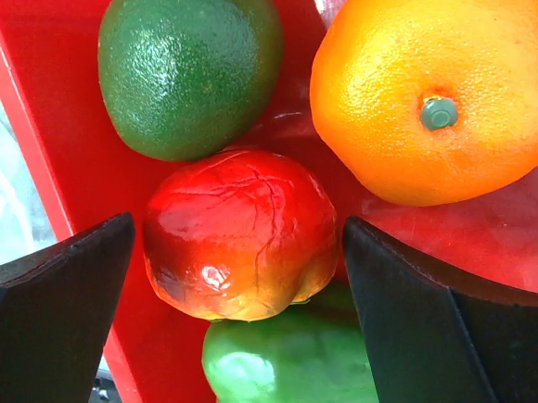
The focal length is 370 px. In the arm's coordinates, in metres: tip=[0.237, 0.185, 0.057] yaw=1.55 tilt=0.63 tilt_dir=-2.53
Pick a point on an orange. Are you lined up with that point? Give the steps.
Orange: pixel (441, 30)
Spot straight below the gripper: (235, 223)
Gap right in the image ≈ 0.063 m
Gap up in the image ≈ 0.073 m
Image right, in the arm's axes = (cos(yaw), sin(yaw)) = (cos(1.55), sin(1.55)) = (0.021, 1.000)
Image up, in the arm's axes = (-sin(yaw), cos(yaw)) = (-1.000, 0.021)
Move = gap right × image right + gap up × image up = 0.063 × (0.021, 1.000) + 0.073 × (-1.000, 0.021) = (-0.072, 0.065) m
New position = tip + move = (0.237, 0.185) + (-0.072, 0.065) = (0.165, 0.250) m
Length of the move = √((-0.072)² + 0.065²) = 0.097 m
Lined up (within 0.02 m)? 0.097 ≥ 0.02, so no
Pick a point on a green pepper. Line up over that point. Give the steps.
Green pepper: pixel (301, 356)
Spot straight below the gripper: (235, 223)
Gap right in the image ≈ 0.035 m
Gap up in the image ≈ -0.041 m
Image right, in the arm's axes = (cos(yaw), sin(yaw)) = (cos(1.55), sin(1.55)) = (0.021, 1.000)
Image up, in the arm's axes = (-sin(yaw), cos(yaw)) = (-1.000, 0.021)
Move = gap right × image right + gap up × image up = 0.035 × (0.021, 1.000) + (-0.041) × (-1.000, 0.021) = (0.042, 0.034) m
New position = tip + move = (0.237, 0.185) + (0.042, 0.034) = (0.279, 0.219) m
Length of the move = √(0.042² + 0.034²) = 0.054 m
Lined up to begin with (within 0.02 m)? 0.054 ≥ 0.02, so no
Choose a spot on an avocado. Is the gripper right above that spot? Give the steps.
Avocado: pixel (192, 37)
Spot straight below the gripper: (235, 223)
Gap right in the image ≈ -0.004 m
Gap up in the image ≈ 0.071 m
Image right, in the arm's axes = (cos(yaw), sin(yaw)) = (cos(1.55), sin(1.55)) = (0.021, 1.000)
Image up, in the arm's axes = (-sin(yaw), cos(yaw)) = (-1.000, 0.021)
Move = gap right × image right + gap up × image up = -0.004 × (0.021, 1.000) + 0.071 × (-1.000, 0.021) = (-0.071, -0.003) m
New position = tip + move = (0.237, 0.185) + (-0.071, -0.003) = (0.166, 0.182) m
Length of the move = √((-0.071)² + (-0.003)²) = 0.071 m
Lined up (within 0.02 m)? 0.071 ≥ 0.02, so no
